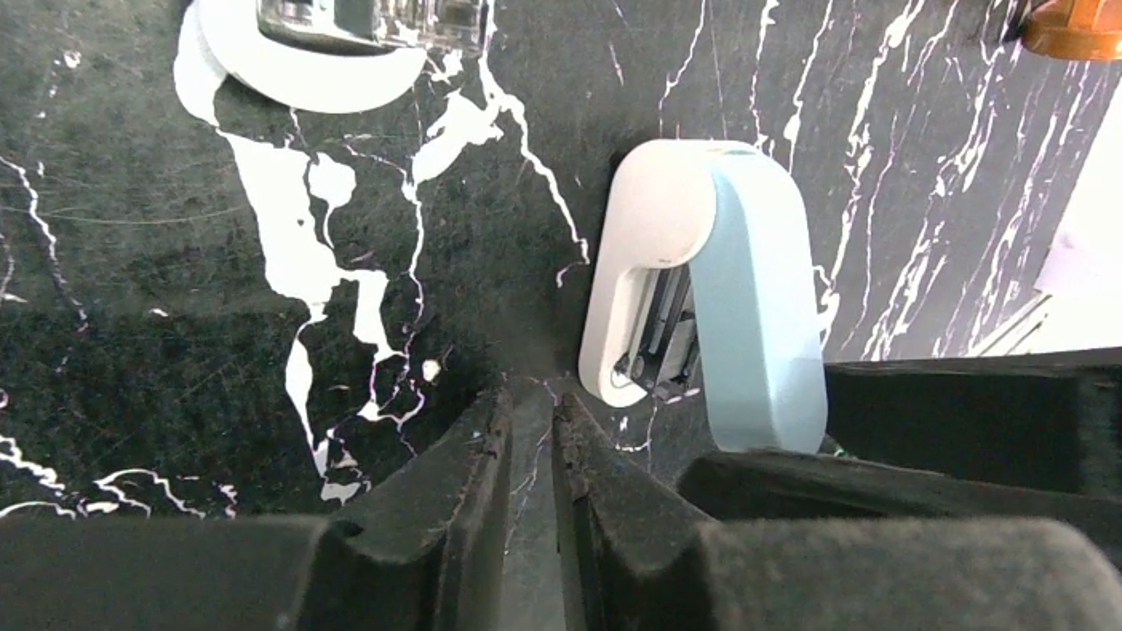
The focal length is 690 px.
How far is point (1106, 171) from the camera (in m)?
0.470
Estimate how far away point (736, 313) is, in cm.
13.3
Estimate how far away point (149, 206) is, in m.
0.090
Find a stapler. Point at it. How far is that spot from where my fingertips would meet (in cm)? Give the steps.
Where the fingertips would meet: pixel (528, 405), depth ≈ 14.9 cm
Stapler: pixel (704, 312), depth ≈ 13.7 cm
Ahead = object depth - fingertip depth = 13.7 - 14.9 = -1.2 cm
Right of the fingertips ≈ 3.5 cm
Down from the fingertips ≈ -2.0 cm
Total distance = √(ahead² + right² + down²) = √((-1.2)² + 3.5² + (-2.0)²) = 4.2 cm
